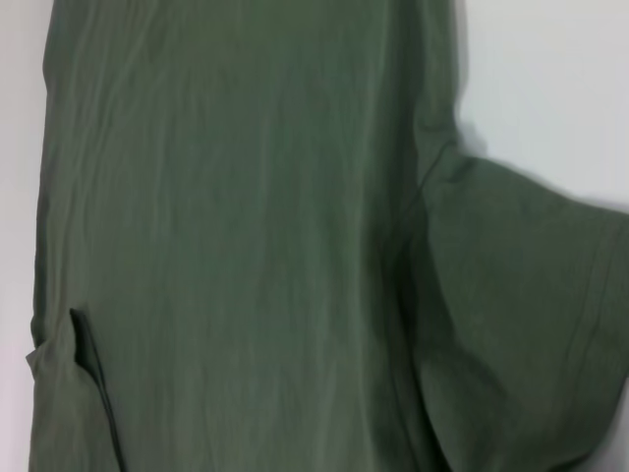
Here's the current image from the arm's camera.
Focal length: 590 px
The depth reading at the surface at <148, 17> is 487 mm.
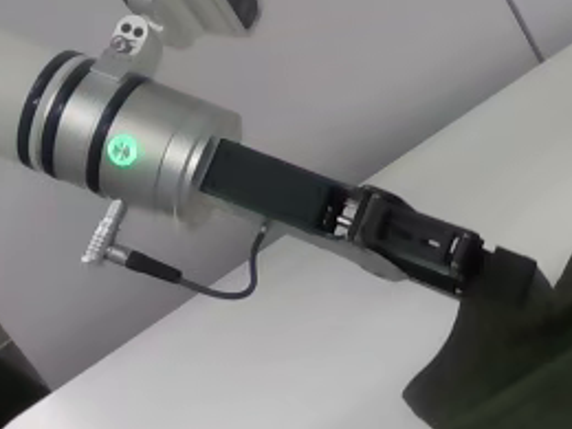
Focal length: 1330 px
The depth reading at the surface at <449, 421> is 568 mm.
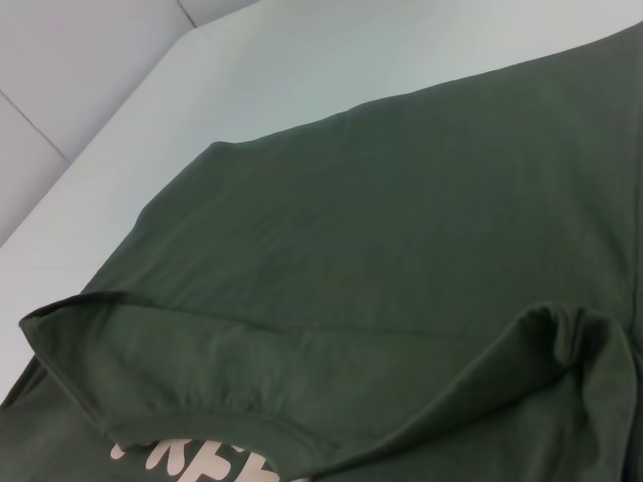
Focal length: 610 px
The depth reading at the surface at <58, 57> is 925 mm.
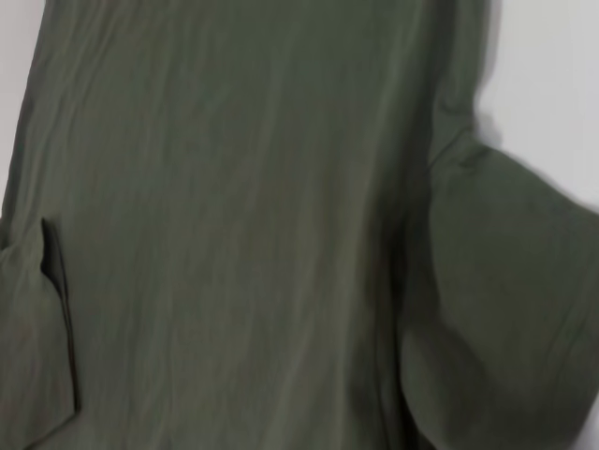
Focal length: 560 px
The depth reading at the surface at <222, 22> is 387 mm.
